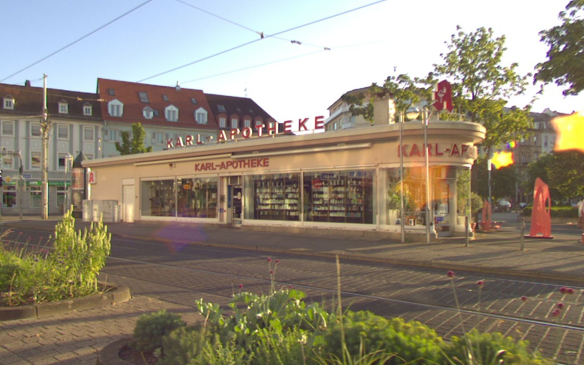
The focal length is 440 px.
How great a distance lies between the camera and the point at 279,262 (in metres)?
10.6

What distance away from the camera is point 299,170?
1850cm

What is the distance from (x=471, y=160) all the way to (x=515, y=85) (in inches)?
324

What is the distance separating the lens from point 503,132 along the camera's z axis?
2150cm

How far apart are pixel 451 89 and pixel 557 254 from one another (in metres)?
7.26

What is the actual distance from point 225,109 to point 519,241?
53752mm

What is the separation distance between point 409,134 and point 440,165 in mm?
1698

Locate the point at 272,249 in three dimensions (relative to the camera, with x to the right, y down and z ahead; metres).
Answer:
(-0.58, 1.87, 12.48)

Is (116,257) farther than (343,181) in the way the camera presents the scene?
No

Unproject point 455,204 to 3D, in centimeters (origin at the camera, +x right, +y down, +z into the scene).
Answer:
(601, 81, 1688)

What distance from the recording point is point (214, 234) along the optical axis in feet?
60.1

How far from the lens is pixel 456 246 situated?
1380 cm

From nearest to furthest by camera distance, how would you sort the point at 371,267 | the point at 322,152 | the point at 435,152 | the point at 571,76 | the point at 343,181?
the point at 371,267 → the point at 571,76 → the point at 435,152 → the point at 322,152 → the point at 343,181

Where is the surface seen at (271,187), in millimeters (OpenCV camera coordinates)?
(-2408, 565, 48848)

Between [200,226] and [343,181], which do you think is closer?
[200,226]

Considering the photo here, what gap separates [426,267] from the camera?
9.90m

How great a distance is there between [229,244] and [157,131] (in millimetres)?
46047

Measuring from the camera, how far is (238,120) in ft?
207

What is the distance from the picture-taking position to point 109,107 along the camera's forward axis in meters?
53.6

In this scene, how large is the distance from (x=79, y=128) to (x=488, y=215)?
4676cm

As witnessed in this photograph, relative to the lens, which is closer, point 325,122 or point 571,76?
point 571,76

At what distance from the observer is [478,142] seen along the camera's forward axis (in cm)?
1789

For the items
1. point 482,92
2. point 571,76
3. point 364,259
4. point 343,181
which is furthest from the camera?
point 343,181
